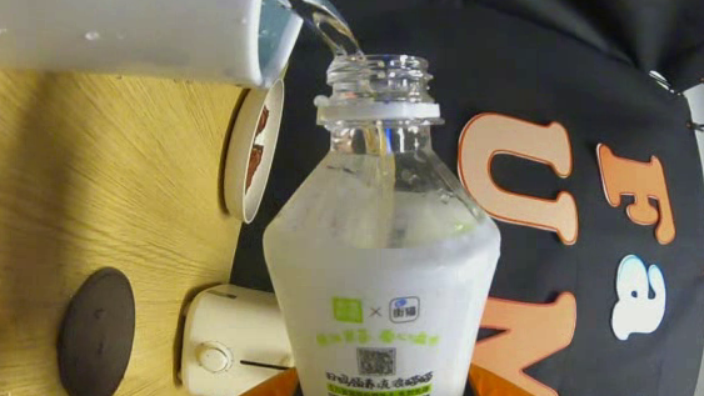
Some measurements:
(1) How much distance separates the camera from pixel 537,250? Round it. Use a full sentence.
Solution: By my estimate, pixel 537,250 is 71 centimeters from the camera.
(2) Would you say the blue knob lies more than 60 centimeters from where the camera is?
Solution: No blue knob in view, so I can't say.
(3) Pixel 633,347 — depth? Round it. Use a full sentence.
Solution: Pixel 633,347 is at a depth of 71 centimeters.
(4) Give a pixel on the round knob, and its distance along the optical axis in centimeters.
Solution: 214,357, 32 centimeters
